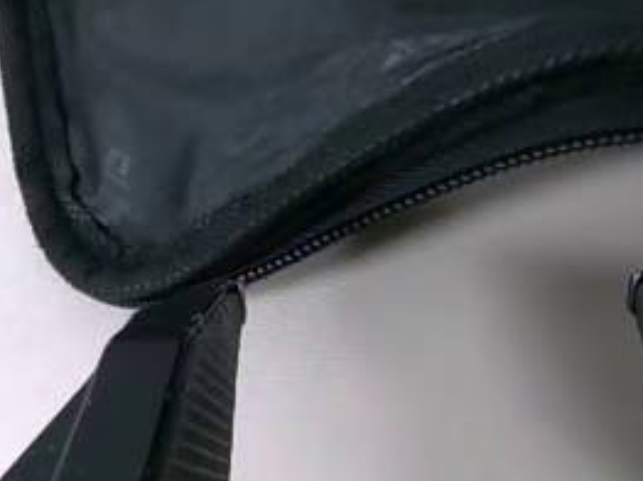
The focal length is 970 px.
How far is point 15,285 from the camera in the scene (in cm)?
16.9

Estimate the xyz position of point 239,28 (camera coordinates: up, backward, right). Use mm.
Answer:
(32, -148, -12)

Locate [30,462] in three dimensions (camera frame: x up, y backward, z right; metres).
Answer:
(-0.016, -0.072, -0.021)

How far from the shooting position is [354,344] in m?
0.13

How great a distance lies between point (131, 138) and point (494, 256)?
0.06 m

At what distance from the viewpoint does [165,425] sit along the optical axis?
0.07m

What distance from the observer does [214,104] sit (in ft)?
0.48

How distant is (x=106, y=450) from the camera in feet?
0.23

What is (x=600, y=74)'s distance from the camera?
0.11 meters

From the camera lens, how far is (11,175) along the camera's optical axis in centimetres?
17.8

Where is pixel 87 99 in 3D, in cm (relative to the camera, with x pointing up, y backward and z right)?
(2.4, -16.3, -3.9)

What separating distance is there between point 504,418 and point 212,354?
0.04 metres

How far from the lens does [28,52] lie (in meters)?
0.17

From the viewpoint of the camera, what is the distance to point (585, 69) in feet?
0.36
